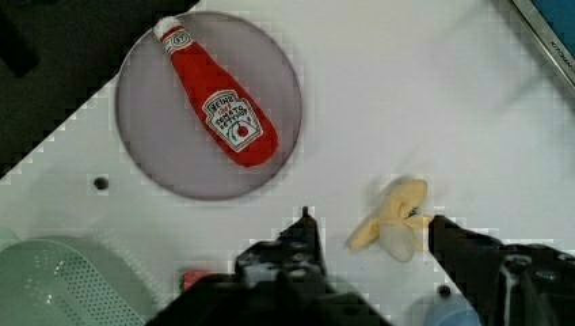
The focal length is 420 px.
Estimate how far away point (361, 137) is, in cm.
56.4
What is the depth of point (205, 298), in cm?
9.5
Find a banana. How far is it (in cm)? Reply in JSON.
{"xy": [392, 220], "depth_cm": 54.8}
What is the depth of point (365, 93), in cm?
56.7
